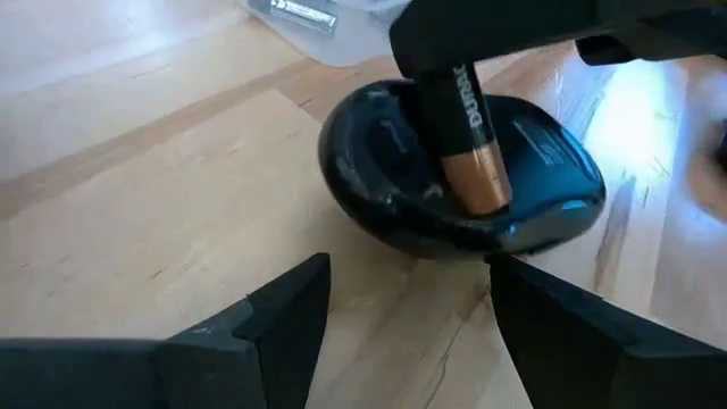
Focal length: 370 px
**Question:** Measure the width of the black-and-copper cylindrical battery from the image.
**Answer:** About 1.5 cm.

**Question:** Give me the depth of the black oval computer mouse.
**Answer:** That's 9.5 cm.

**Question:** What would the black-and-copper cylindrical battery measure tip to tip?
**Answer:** Approximately 3.8 cm.

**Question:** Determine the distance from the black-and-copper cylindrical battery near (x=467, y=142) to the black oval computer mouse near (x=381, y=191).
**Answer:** 2.6 cm or so.

